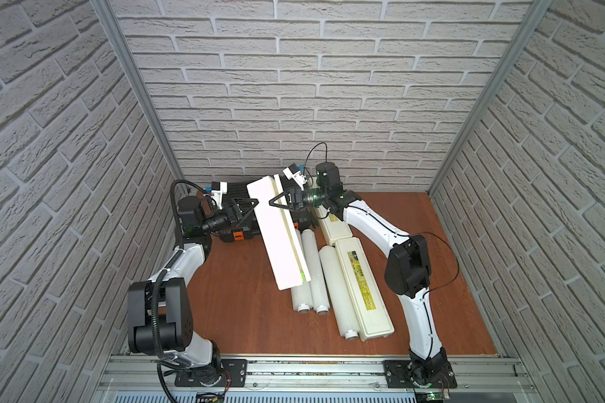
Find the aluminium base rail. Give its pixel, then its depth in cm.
(284, 376), 76.9 cm
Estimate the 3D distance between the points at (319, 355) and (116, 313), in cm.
64.7
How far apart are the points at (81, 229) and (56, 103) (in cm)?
30.0
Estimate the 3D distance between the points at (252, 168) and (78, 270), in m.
0.728
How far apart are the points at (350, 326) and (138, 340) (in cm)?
57.2
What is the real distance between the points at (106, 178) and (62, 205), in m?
0.165
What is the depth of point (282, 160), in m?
1.155
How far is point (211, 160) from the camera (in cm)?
114.5
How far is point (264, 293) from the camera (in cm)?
90.7
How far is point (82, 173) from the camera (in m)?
0.657
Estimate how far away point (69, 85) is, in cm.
61.8
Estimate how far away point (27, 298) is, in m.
0.531
